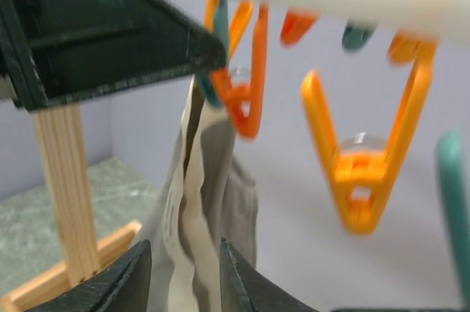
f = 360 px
Depth-wise, along the approach, the teal clothespin seen at (220, 19) lies in front of the fingers by 12.0 centimeters.
The lateral shift required before the jaws line up with the orange clothespin seen at (364, 169) is 5.9 centimeters right.
Taken left-right from the claw, the teal clothespin seen at (220, 19) is located 1.8 centimeters right.
